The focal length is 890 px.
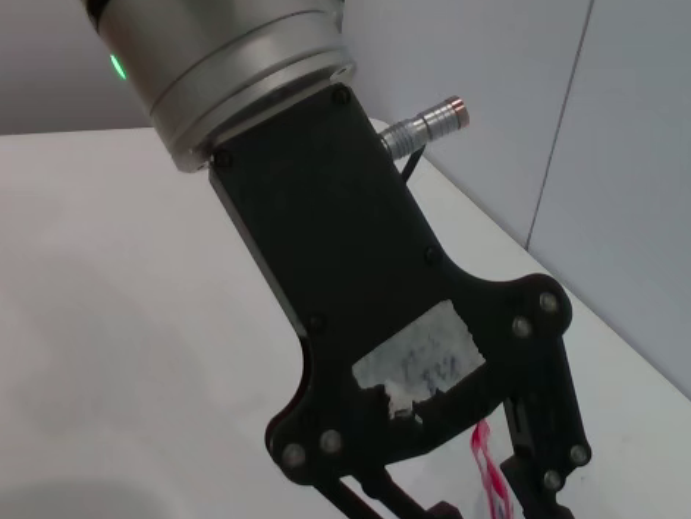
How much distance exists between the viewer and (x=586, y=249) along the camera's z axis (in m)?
0.625

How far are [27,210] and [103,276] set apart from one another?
0.106 meters

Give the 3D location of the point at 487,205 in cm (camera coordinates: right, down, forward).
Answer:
(11.7, -4.4, 73.2)

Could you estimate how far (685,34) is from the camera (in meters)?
0.522

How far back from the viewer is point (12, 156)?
72.1 cm

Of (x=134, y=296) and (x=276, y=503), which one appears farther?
(x=134, y=296)

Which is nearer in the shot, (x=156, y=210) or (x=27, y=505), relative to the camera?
(x=27, y=505)

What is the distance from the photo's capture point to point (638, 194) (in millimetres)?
570

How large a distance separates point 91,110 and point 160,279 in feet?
1.093

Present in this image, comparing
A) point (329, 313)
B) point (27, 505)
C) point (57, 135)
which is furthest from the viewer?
point (57, 135)

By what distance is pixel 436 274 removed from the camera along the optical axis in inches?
8.55

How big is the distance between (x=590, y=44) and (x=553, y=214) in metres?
0.123

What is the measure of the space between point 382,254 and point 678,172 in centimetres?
37.8

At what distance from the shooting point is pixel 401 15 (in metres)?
0.825

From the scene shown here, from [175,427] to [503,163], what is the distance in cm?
35.6

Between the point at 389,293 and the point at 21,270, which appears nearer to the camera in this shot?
the point at 389,293

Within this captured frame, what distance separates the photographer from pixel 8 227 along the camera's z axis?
0.627 meters

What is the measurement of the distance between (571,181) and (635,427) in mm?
190

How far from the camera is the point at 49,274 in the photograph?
1.915 feet

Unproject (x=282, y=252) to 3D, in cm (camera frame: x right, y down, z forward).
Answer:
(-1.5, -0.2, 21.4)

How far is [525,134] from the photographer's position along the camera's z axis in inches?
26.46

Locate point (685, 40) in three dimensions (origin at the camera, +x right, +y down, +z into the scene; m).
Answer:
(0.197, -0.127, 0.522)

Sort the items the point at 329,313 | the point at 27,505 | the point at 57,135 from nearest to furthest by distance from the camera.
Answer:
the point at 329,313, the point at 27,505, the point at 57,135
